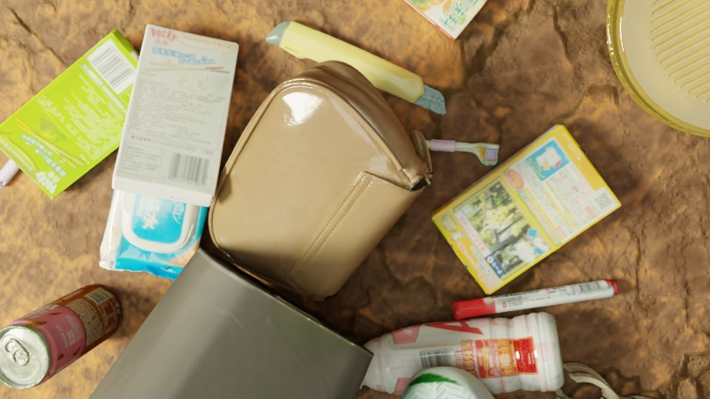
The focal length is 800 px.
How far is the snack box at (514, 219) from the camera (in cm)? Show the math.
Edges: (458, 258), (591, 163)
Actual size parallel to the image plane ~ 14.4 cm
Size in pixels = sqrt((591 - 458)**2 + (258 - 163)**2) = 163 px
Depth = focal length * actual size / size in pixels = 800 * 14.4 / 163 = 70.7 cm
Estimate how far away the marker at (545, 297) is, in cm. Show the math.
Edges: (452, 311), (618, 286)
Actual size parallel to the image plane ~ 14.8 cm
Size in pixels = sqrt((618 - 452)**2 + (311 - 286)**2) = 168 px
Depth = focal length * actual size / size in pixels = 800 * 14.8 / 168 = 70.5 cm
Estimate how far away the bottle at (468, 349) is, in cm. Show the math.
Edges: (367, 368), (562, 359)
Actual size parallel to the image plane ~ 17.3 cm
Size in pixels = sqrt((562 - 367)**2 + (368 - 359)**2) = 195 px
Depth = focal length * actual size / size in pixels = 800 * 17.3 / 195 = 71.0 cm
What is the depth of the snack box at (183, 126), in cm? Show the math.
Edges: (193, 33), (158, 197)
Actual size parallel to the image plane ~ 14.6 cm
Size in pixels = sqrt((193 - 158)**2 + (197 - 33)**2) = 168 px
Depth = focal length * actual size / size in pixels = 800 * 14.6 / 168 = 69.5 cm
